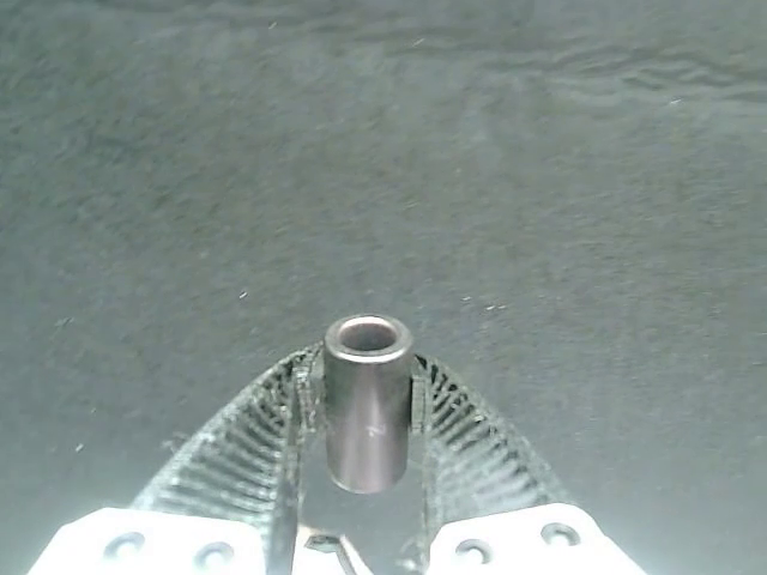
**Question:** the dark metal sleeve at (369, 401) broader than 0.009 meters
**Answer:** Yes.

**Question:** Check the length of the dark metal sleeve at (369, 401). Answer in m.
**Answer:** About 0.042 meters.

